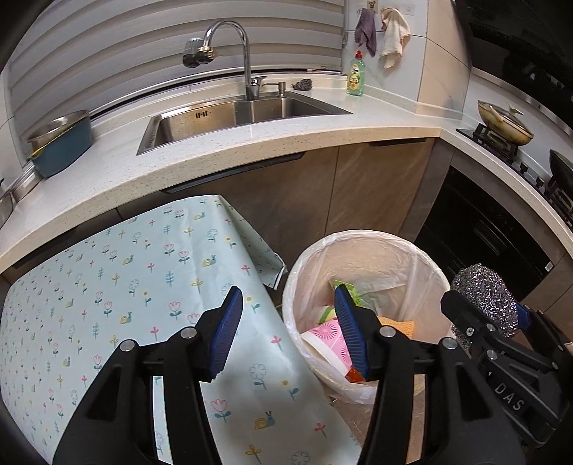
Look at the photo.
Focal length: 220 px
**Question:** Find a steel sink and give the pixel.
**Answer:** <233, 118>

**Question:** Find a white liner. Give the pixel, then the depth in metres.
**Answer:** <358, 238>, 0.33 m

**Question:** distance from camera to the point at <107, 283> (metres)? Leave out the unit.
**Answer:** 0.23

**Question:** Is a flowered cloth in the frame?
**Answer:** Yes.

